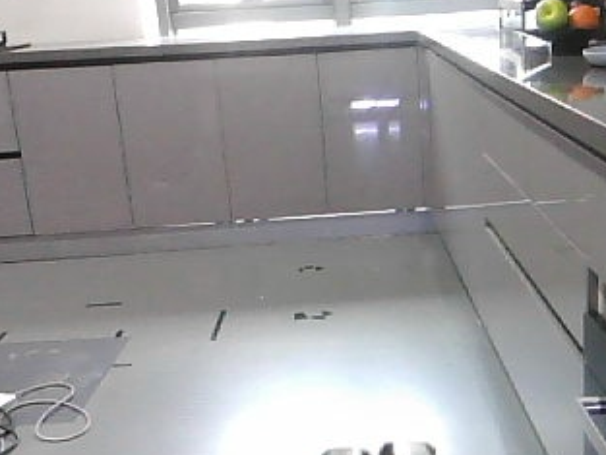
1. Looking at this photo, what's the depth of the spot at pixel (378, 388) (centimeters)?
Looks like 248.3 centimeters.
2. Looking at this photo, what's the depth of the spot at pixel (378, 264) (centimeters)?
Looks like 355.5 centimeters.
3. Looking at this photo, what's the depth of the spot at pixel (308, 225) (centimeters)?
Looks like 397.6 centimeters.
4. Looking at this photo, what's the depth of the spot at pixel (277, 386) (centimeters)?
Looks like 256.2 centimeters.
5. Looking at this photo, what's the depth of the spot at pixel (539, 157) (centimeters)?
Looks like 172.7 centimeters.
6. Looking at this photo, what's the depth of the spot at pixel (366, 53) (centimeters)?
Looks like 380.1 centimeters.
